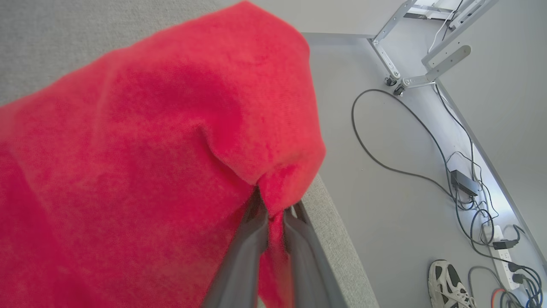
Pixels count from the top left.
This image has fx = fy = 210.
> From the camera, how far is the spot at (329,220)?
About 18.4 centimetres
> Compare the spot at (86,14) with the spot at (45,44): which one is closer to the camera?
The spot at (45,44)
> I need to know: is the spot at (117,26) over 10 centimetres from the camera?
Yes
